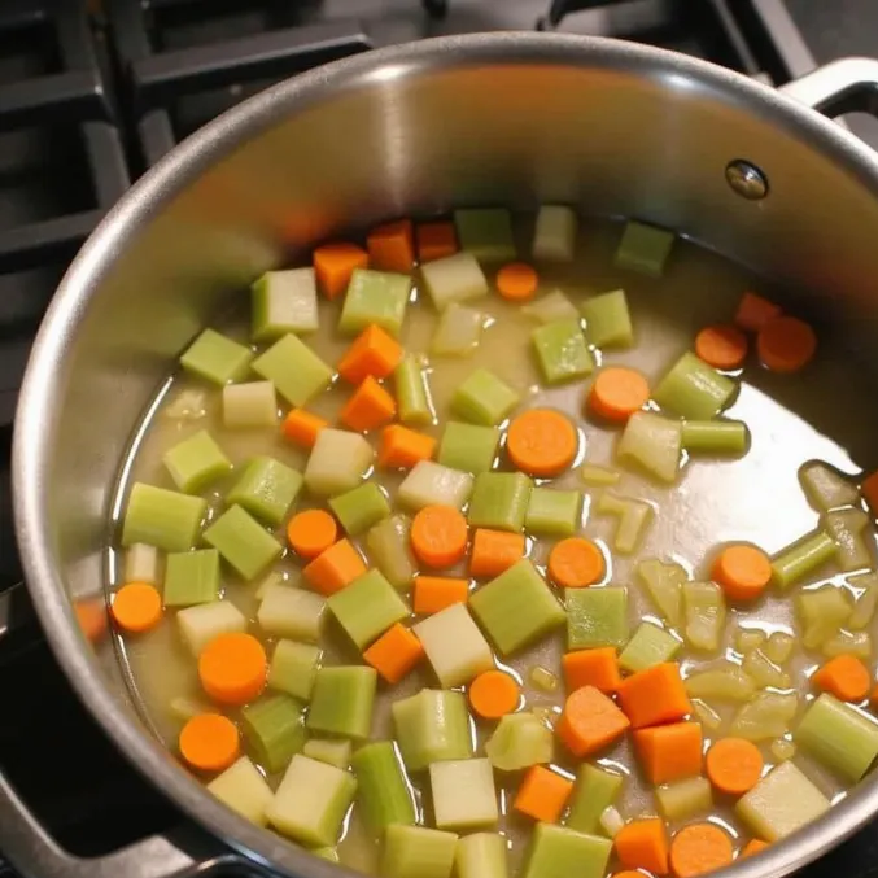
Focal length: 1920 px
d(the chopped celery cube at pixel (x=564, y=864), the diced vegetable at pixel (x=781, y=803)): 6.4 centimeters
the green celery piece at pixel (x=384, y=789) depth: 53.8 centimeters
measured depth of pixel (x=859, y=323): 61.3 centimeters
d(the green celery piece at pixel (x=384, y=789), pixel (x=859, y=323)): 21.4 centimeters
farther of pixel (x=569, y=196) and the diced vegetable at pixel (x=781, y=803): Pixel (x=569, y=196)
